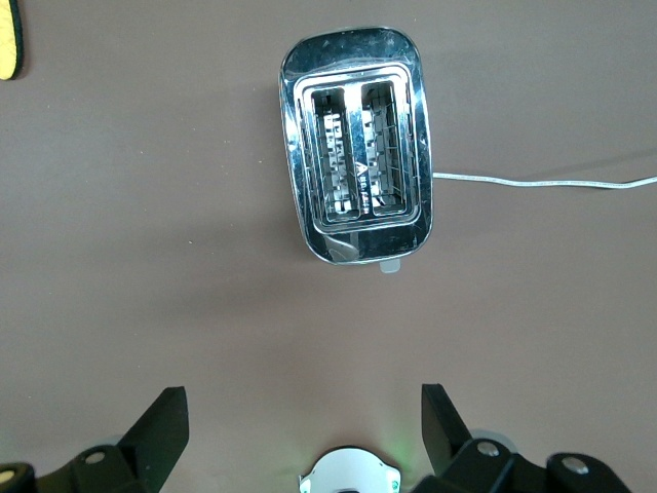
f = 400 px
Not the length, the width: how wide is the toaster? (Unit: millimetres) -> 153 millimetres
I need the length of the toaster. (Unit: millimetres) -> 246 millimetres
How far does the toaster lie from the point of view of this shot? (Unit: millimetres) -> 427 millimetres
